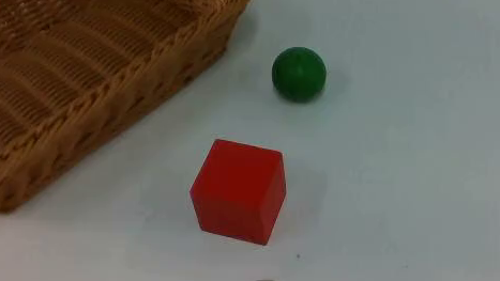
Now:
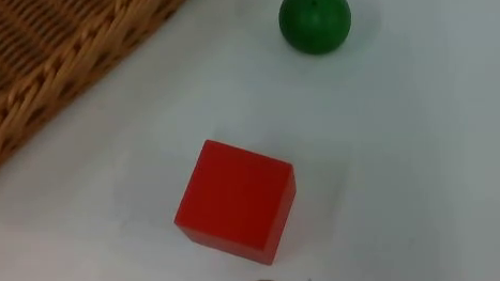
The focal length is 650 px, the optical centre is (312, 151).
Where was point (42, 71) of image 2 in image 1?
[96, 91]
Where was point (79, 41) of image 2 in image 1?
[123, 73]
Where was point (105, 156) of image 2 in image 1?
[134, 175]
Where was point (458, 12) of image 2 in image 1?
[409, 73]
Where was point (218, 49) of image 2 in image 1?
[225, 102]
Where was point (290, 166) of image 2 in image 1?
[280, 154]
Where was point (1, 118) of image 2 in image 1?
[63, 121]
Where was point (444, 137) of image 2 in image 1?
[403, 153]
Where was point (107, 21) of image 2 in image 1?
[144, 62]
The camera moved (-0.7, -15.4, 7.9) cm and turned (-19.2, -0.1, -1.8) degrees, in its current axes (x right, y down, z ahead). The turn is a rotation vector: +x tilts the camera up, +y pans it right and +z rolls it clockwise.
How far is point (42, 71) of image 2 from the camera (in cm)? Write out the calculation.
Same point in image 1: (96, 91)
Lens distortion: small
With the camera's turn undone = (96, 91) rotated by (19.2, 0.1, 1.8) degrees = (82, -153)
Parallax in y = -153 − 71 = -224 px
Pixels from centre = -153 − 151 = -304 px
Depth = (focal length × move down − pixels from centre × move ahead) / parallax = (650 × (-15.4) − (-304) × 7.9) / (-224) = (-10010 − (-2401.6)) / (-224) = -7608.4 / (-224) = 34.0 cm
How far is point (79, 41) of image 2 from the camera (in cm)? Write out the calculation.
Same point in image 1: (123, 73)
Lens distortion: small
With the camera's turn undone = (123, 73) rotated by (19.2, 0.1, 1.8) degrees = (111, -173)
Parallax in y = -173 − 41 = -214 px
Pixels from centre = -173 − 151 = -324 px
Depth = (focal length × move down − pixels from centre × move ahead) / parallax = (650 × (-15.4) − (-324) × 7.9) / (-214) = (-10010 − (-2559.6)) / (-214) = -7450.4 / (-214) = 34.8 cm
